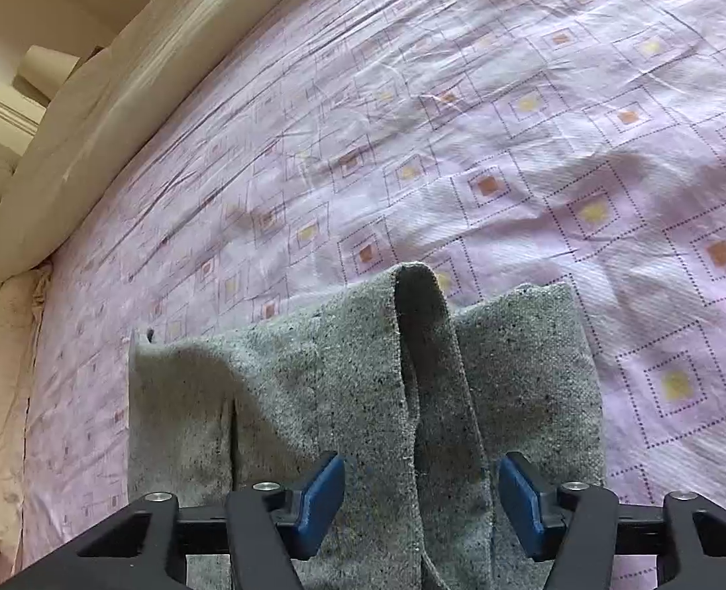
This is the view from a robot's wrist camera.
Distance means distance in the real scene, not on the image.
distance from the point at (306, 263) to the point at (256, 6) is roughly 0.533 meters
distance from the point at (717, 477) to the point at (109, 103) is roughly 1.132 meters
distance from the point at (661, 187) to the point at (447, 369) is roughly 0.123 meters
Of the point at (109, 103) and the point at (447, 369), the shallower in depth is the point at (447, 369).
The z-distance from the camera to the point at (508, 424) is 0.155 meters.
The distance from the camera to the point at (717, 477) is 0.127 meters.
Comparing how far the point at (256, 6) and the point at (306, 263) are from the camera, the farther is the point at (256, 6).
